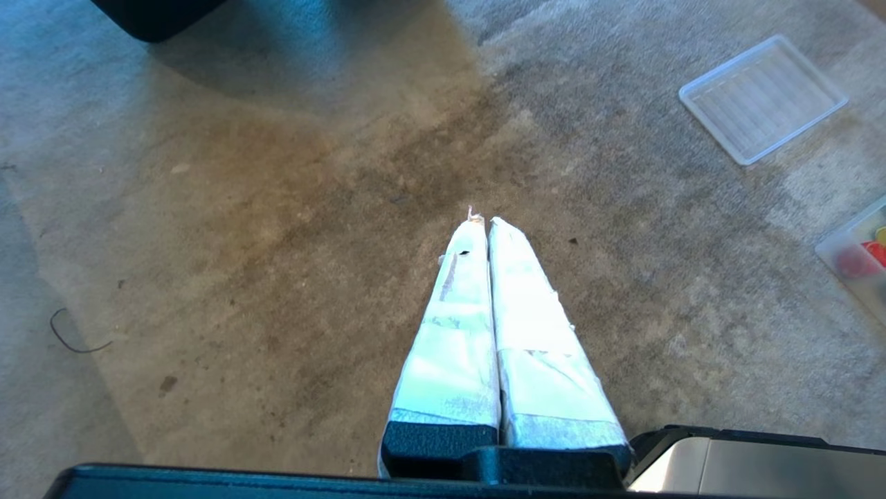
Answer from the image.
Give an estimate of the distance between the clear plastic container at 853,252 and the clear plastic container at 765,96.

In the real scene, the clear plastic container at 853,252 and the clear plastic container at 765,96 are separated by 33cm, point to point.

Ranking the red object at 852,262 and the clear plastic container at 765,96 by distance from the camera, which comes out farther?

Ranking the red object at 852,262 and the clear plastic container at 765,96 by depth, the farther comes out as the clear plastic container.

